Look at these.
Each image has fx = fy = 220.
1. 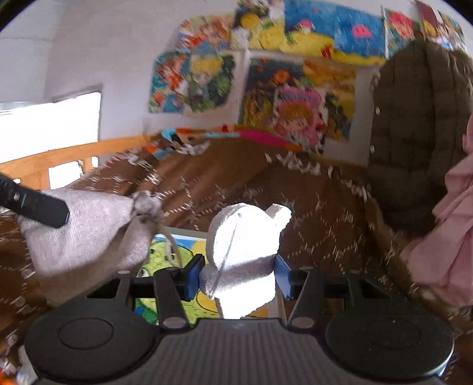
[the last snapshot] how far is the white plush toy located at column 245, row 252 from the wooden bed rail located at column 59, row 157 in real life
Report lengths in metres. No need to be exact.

My estimate is 0.71 m.

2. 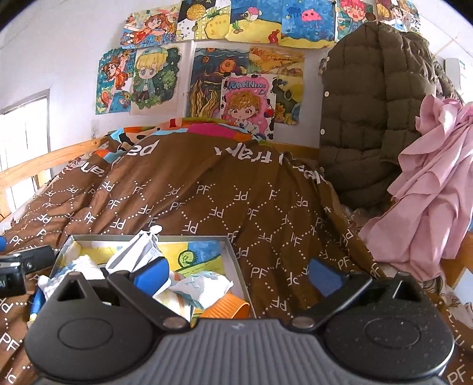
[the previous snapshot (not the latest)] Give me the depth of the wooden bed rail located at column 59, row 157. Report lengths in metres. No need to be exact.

The camera is 0.50 m from the wooden bed rail located at column 59, row 157.

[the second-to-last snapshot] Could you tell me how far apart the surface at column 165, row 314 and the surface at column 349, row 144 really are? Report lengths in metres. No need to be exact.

About 1.04 m apart.

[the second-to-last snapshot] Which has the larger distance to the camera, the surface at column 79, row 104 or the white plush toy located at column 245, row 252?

That would be the surface at column 79, row 104.

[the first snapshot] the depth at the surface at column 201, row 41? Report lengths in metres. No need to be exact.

0.92 m from the camera.

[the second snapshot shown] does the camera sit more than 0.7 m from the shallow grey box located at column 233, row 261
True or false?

False

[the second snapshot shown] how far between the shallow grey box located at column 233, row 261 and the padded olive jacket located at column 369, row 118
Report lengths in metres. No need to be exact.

Around 0.56 m, point to point.

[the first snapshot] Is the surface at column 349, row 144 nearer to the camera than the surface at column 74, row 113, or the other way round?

The surface at column 349, row 144 is in front.

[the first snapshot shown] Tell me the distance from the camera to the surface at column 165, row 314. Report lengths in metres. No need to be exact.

0.06 m or so.

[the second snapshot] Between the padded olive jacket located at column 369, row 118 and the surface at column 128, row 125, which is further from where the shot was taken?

The more distant is the surface at column 128, row 125.

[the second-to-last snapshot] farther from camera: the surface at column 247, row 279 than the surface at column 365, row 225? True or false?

False

